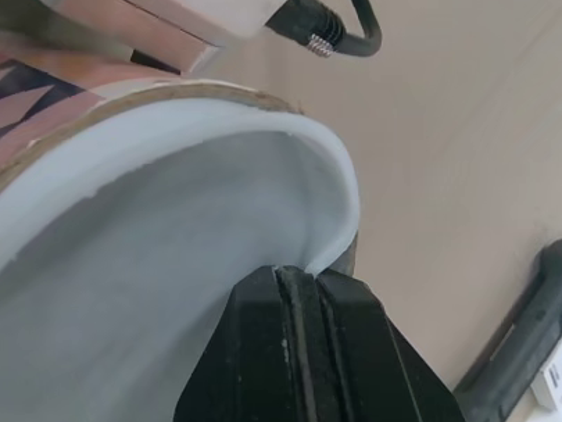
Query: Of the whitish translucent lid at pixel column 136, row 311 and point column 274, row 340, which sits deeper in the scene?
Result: It would be the whitish translucent lid at pixel column 136, row 311.
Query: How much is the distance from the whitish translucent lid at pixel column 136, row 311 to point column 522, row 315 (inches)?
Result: It's about 18.6 in.
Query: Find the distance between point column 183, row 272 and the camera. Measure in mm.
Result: Looks like 96 mm.
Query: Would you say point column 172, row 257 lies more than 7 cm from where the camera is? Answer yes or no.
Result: Yes.
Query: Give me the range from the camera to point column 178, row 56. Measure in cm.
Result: Looks like 12.6 cm.
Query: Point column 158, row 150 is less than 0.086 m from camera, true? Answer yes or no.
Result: Yes.
